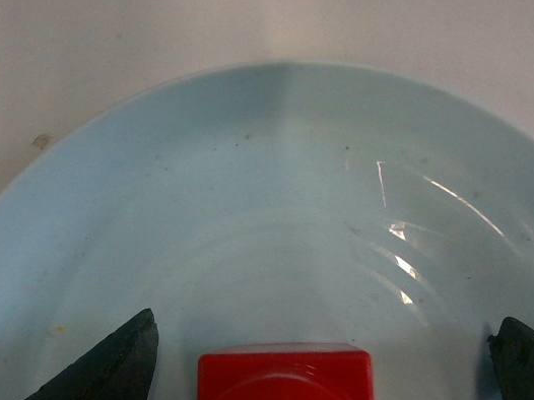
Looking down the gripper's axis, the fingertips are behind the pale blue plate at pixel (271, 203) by 31 millimetres.
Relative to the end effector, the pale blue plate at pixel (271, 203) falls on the left.
